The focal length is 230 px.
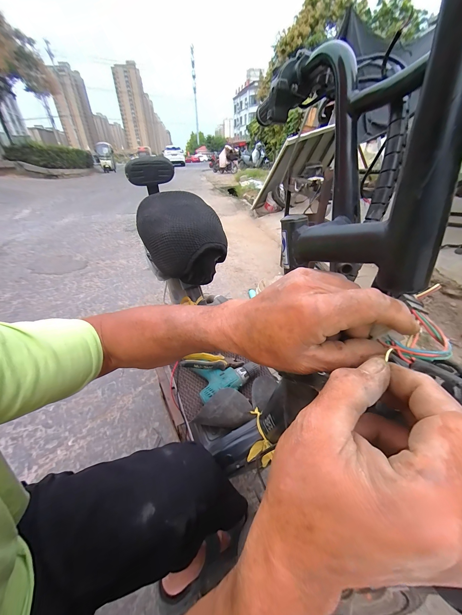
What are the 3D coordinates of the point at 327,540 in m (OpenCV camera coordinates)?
(0.044, 0.107, 0.103)

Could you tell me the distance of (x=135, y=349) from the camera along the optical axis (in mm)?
286

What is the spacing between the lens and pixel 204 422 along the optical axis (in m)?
0.541

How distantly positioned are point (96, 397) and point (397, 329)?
125.4 cm

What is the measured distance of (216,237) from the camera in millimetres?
522

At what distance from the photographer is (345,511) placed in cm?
10.1

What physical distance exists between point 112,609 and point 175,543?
475 millimetres

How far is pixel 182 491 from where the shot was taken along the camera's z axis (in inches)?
13.68

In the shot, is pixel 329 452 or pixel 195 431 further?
pixel 195 431

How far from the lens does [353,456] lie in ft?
0.375

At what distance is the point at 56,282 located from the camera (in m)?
2.114

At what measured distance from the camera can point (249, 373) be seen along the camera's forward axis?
2.031ft

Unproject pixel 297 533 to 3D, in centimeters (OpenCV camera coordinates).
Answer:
(3.3, 11.3, 11.2)

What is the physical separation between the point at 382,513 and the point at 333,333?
0.091 meters

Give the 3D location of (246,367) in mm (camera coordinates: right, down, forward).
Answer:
(44, 169, 629)

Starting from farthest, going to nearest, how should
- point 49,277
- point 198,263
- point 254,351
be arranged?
point 49,277 > point 198,263 > point 254,351

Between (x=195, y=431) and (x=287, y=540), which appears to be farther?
(x=195, y=431)

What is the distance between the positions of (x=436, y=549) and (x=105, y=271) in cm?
263.4

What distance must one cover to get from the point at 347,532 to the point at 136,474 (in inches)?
14.66

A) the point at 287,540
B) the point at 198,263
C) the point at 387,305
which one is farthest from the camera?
the point at 198,263

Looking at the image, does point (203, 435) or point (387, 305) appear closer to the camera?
point (387, 305)

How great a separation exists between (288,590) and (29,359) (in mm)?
281

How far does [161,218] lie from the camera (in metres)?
0.532
